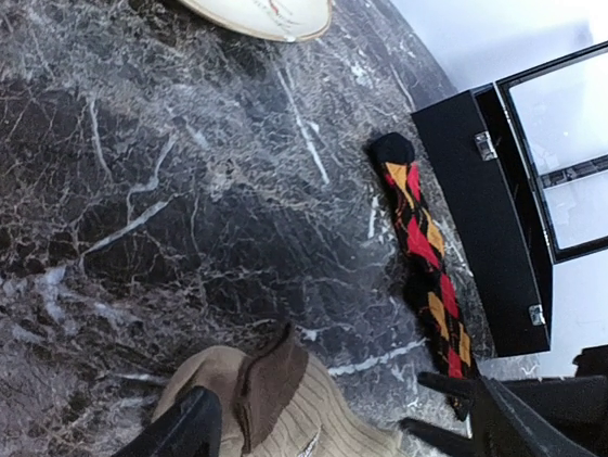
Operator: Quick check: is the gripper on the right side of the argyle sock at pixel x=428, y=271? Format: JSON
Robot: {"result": false}
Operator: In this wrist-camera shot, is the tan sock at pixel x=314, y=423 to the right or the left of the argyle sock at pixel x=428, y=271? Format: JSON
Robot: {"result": "left"}
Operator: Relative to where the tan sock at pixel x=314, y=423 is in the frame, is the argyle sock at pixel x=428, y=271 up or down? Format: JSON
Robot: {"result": "up"}
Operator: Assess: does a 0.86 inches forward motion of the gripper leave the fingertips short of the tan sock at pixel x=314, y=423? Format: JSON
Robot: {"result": true}
